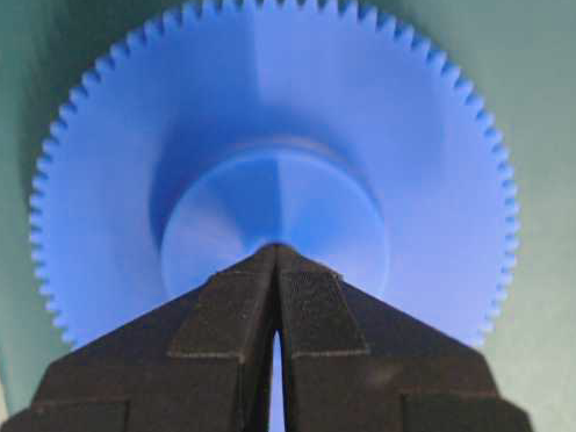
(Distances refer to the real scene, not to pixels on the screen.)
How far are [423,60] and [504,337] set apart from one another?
0.285 feet

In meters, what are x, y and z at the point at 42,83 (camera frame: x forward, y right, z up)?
(0.186, -0.062, 0.033)

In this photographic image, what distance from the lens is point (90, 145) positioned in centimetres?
17.9

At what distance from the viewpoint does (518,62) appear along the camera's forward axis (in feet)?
0.610

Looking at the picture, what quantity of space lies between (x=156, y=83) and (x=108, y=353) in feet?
0.297

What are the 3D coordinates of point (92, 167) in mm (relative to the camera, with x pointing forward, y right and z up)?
(180, -48, 12)

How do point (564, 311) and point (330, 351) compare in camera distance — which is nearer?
point (330, 351)

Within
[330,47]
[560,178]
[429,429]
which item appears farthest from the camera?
[560,178]

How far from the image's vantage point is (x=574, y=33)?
7.24 inches

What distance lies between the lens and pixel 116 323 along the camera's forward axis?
7.61 inches

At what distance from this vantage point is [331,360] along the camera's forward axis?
3.79 inches

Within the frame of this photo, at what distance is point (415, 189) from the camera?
18.2 centimetres

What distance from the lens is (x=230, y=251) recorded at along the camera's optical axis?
7.05 inches

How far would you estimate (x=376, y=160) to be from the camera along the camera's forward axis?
18.0 centimetres

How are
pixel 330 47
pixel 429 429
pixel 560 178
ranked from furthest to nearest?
1. pixel 560 178
2. pixel 330 47
3. pixel 429 429

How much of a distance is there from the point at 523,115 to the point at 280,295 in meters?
0.094

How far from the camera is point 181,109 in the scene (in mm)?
176

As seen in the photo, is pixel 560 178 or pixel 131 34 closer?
pixel 131 34

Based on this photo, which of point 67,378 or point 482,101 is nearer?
point 67,378

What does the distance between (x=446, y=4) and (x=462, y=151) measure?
0.119ft

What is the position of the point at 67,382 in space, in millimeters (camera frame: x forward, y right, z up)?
(90, -27, -20)

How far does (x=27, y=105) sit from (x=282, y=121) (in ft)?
0.217
